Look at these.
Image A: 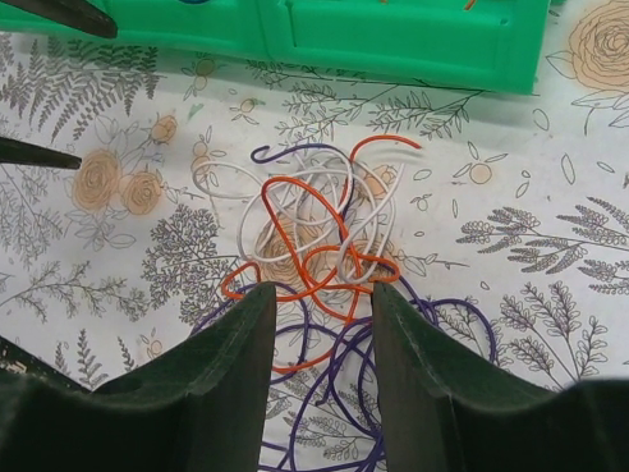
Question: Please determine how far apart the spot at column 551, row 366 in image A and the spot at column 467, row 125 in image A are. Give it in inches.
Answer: 4 in

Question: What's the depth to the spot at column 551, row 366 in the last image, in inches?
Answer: 8 in

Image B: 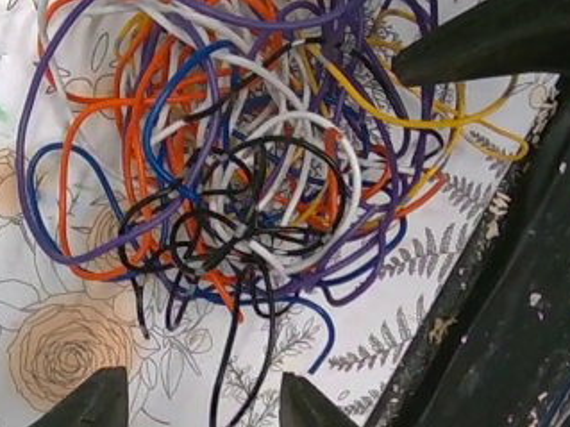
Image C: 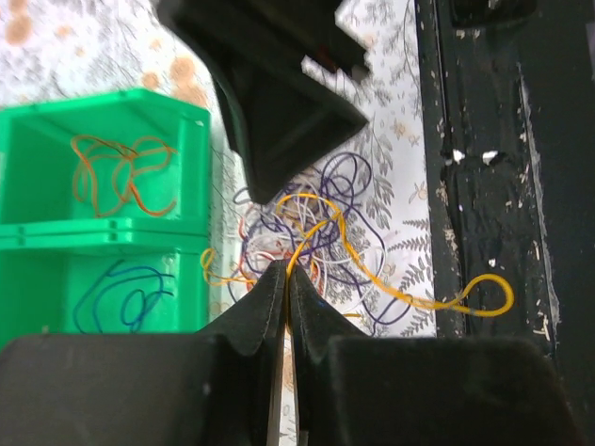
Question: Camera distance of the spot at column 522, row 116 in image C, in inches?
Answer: 13 in

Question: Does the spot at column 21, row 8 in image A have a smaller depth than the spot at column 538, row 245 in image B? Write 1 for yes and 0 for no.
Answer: 1

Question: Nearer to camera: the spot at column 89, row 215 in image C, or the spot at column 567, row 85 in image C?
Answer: the spot at column 567, row 85 in image C

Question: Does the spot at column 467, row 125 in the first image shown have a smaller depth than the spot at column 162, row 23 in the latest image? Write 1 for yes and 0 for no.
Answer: 0

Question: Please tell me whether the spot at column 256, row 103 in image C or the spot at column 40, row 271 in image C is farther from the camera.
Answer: the spot at column 40, row 271 in image C

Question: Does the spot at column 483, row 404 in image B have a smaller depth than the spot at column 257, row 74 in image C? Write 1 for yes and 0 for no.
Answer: 0

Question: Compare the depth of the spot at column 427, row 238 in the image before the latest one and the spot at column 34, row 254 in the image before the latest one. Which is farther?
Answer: the spot at column 427, row 238 in the image before the latest one

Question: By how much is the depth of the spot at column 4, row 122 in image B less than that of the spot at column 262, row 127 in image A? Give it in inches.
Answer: 3 in

